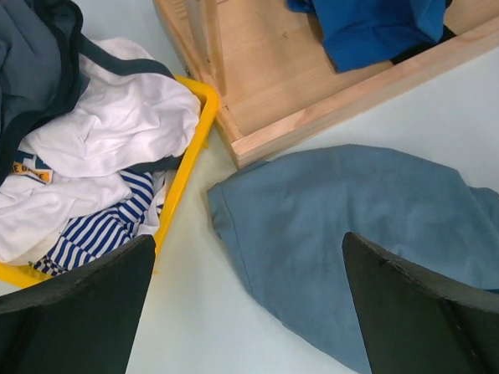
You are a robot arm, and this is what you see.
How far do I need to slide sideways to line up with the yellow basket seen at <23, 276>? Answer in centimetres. 20.9 to the left
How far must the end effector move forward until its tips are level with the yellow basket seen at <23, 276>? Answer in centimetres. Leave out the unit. 5.7
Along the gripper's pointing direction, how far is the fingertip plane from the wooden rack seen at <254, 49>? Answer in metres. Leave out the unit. 0.334
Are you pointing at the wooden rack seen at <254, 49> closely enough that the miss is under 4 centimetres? no
